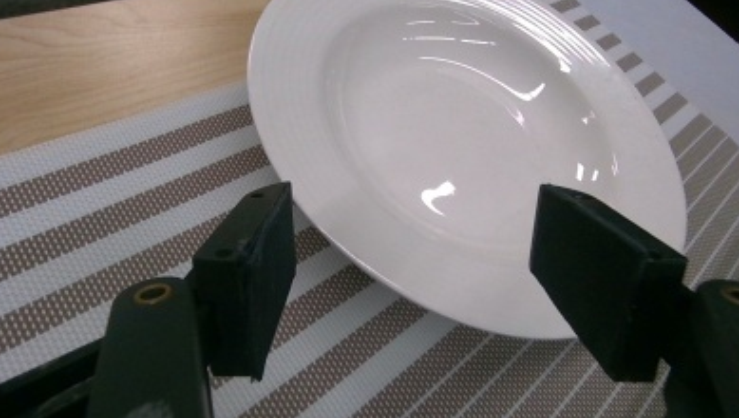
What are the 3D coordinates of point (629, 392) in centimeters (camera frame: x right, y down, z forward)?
(11.4, 8.0, 17.8)

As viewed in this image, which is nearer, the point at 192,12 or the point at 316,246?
the point at 316,246

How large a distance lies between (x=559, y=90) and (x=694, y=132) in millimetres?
138

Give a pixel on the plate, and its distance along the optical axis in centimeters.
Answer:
(473, 151), 20.9 centimeters

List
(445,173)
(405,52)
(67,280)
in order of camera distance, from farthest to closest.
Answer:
(405,52) → (445,173) → (67,280)

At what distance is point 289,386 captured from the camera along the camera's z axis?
14.3cm

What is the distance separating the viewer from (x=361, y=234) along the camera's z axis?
0.462 ft

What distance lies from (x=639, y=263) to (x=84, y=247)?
0.166m

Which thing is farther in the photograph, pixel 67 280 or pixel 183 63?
pixel 183 63

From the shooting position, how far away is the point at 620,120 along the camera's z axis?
8.67 inches

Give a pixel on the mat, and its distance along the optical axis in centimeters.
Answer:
(92, 227), 15.0 centimeters

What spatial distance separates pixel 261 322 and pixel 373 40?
0.174 metres

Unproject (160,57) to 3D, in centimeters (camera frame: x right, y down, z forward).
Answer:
(-11.2, -8.1, 22.1)

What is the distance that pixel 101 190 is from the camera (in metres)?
0.157

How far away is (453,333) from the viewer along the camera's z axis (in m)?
0.169

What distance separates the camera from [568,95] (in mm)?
231

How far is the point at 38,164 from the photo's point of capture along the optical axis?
15.6 centimetres

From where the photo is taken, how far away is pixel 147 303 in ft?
0.213

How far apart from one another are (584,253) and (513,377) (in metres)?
0.104
